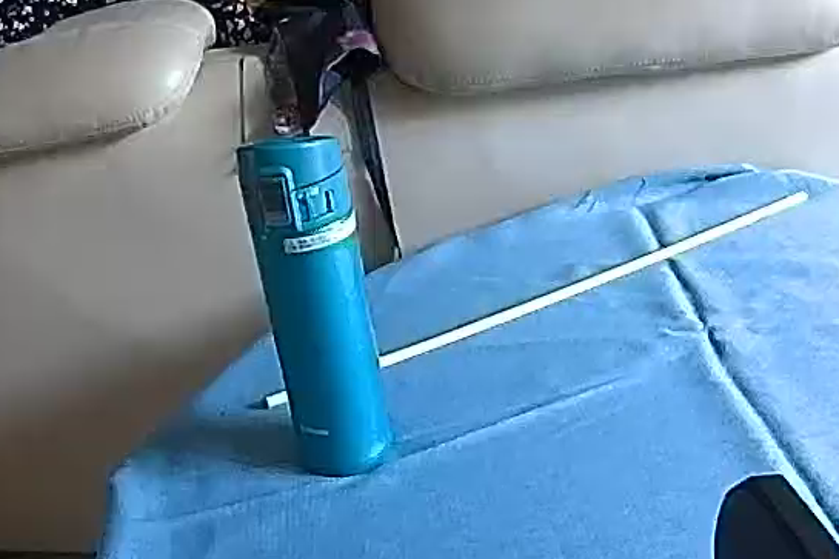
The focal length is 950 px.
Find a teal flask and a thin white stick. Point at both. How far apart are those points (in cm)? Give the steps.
Teal flask: pixel (319, 308), depth ≈ 57.7 cm
Thin white stick: pixel (576, 287), depth ≈ 78.9 cm
Gap across the image ≈ 21.8 cm
Depth gap = 78.9 - 57.7 = 21.2 cm
Total distance = √(gap across the image² + depth gap²) = √(21.8² + 21.2²) = 30.4 cm
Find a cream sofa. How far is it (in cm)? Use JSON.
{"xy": [482, 145], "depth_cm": 95.7}
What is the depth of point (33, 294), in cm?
107.8
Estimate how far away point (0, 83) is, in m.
0.971
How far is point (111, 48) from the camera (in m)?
0.985
